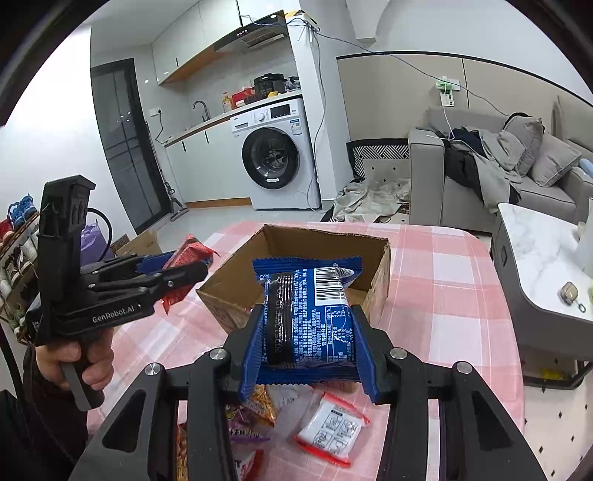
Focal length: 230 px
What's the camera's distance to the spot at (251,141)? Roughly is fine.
Around 200 centimetres.

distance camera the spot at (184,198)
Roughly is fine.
Around 302 centimetres.

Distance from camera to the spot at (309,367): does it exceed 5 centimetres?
Yes.

